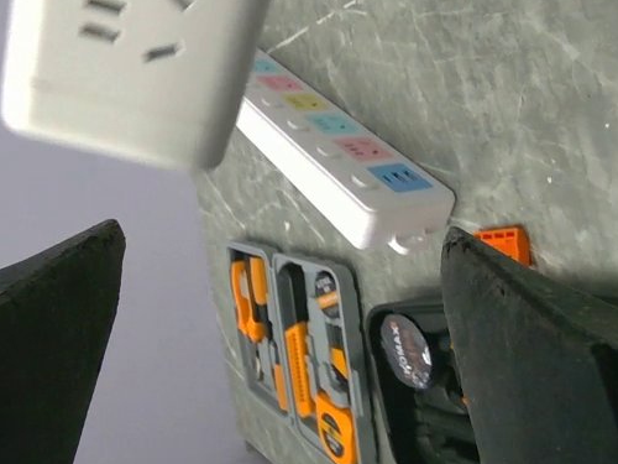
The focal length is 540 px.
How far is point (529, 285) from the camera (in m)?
0.101
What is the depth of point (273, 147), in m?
0.397
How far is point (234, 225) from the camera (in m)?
0.690
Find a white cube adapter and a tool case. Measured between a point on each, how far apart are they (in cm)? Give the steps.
White cube adapter: at (140, 6), depth ≈ 12.2 cm
Tool case: at (299, 334), depth ≈ 53.9 cm
Gap in the image plane ≈ 20.3 cm
Depth gap = 53.9 − 12.2 = 41.7 cm
Total distance = √(gap in the image plane² + depth gap²) = √(20.3² + 41.7²) = 46.4 cm
